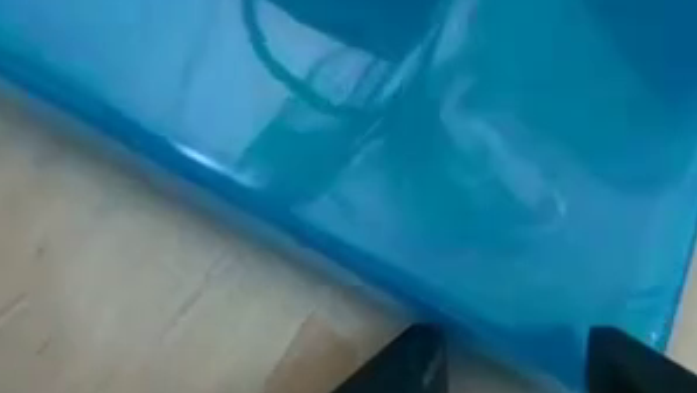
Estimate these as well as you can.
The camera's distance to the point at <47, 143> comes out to 0.093 meters.
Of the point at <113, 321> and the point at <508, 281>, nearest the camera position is the point at <113, 321>.
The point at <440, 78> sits 0.114 meters from the camera.
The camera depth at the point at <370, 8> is 0.110 meters.
